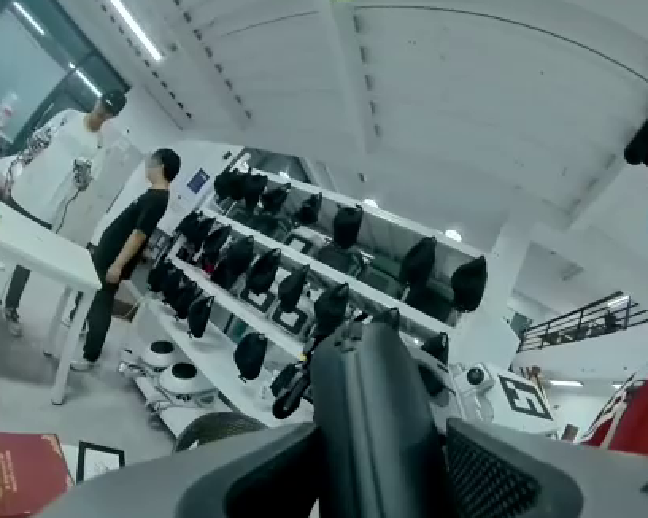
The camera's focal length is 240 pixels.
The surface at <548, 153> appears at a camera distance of 119 cm.
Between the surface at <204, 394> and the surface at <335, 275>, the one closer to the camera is the surface at <335, 275>.
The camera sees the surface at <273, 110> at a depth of 279 cm.
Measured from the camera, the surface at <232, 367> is 144 cm away.
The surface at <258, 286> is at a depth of 130 cm.
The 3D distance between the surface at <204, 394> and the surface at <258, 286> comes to 99 cm.
